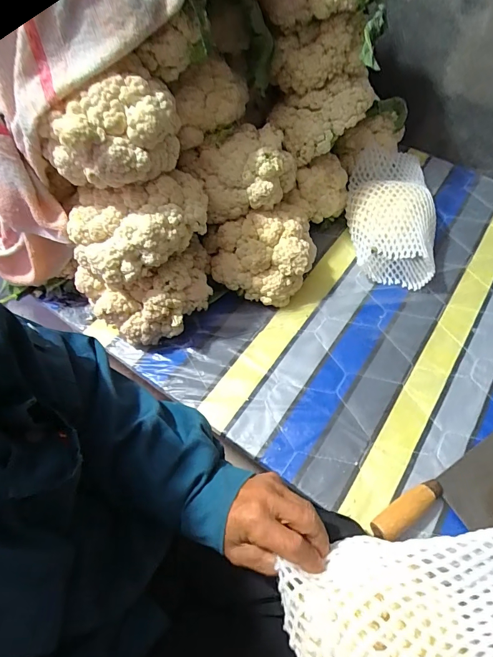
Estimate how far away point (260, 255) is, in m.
0.55
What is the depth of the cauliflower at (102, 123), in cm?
41.7
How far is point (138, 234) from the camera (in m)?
0.43
